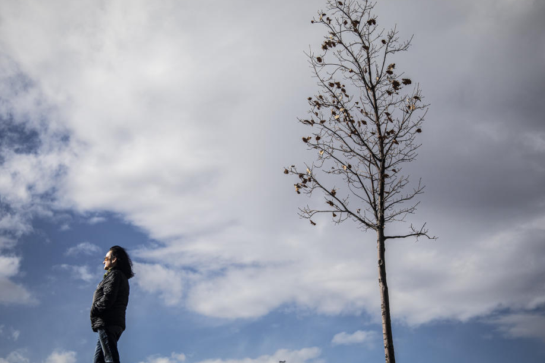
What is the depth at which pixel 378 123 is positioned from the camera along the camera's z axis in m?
17.2

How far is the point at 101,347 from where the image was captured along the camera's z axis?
12.8 metres

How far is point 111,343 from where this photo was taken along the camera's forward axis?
41.0 feet

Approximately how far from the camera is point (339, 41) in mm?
18204

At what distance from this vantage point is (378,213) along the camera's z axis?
16.6 meters

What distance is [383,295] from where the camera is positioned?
15.3 metres

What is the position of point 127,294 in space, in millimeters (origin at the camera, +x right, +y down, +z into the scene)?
(-4363, 3406, 13274)

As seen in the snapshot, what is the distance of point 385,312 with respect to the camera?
1508 centimetres

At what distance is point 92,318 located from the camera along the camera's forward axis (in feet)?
42.2

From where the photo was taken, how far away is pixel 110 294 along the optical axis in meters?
12.7
